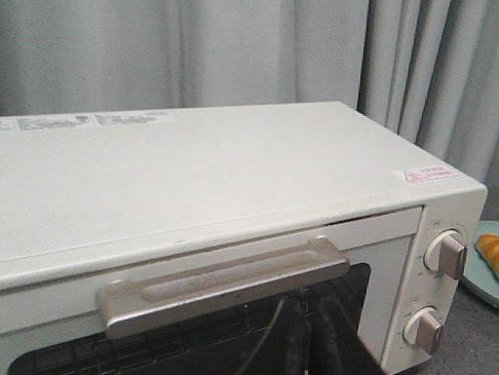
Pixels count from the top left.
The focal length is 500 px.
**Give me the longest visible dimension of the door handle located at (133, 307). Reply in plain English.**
The longest visible dimension of the door handle located at (133, 307) is 12.8 centimeters.

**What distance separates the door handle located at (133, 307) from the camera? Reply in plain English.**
The distance from the camera to the door handle located at (133, 307) comes out to 23.2 centimeters.

